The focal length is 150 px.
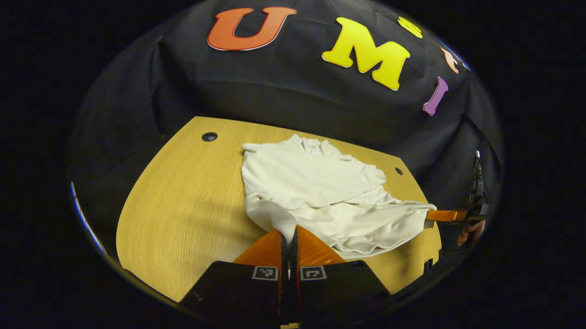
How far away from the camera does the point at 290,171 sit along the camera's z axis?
421 millimetres

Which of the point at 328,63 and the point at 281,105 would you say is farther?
the point at 281,105

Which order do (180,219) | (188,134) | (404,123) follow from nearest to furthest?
(180,219), (188,134), (404,123)

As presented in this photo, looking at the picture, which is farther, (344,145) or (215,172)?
(344,145)

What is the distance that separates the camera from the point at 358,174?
511 mm

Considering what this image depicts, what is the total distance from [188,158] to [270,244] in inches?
16.60

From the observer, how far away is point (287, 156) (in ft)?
1.524

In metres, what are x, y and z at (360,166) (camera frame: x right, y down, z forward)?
(0.279, -0.009, 0.549)

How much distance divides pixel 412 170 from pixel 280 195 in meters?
1.024

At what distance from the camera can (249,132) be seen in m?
0.547

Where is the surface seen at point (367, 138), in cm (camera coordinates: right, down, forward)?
(36.4, -16.1, 62.7)

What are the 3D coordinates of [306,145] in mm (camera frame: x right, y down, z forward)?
(52, -99, 549)

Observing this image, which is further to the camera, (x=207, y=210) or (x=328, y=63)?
(x=328, y=63)

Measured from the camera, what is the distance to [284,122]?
568mm

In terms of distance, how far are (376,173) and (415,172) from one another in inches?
26.13

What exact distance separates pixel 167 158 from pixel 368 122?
2.592 ft

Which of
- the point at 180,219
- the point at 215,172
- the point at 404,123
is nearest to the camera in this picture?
the point at 180,219

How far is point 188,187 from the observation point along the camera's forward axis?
1.004 feet

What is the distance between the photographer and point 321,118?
21.78 inches

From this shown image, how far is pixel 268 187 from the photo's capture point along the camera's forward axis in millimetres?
367

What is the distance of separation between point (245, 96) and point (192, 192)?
417 mm

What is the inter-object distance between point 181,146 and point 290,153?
0.388 metres

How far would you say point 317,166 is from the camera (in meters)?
0.478
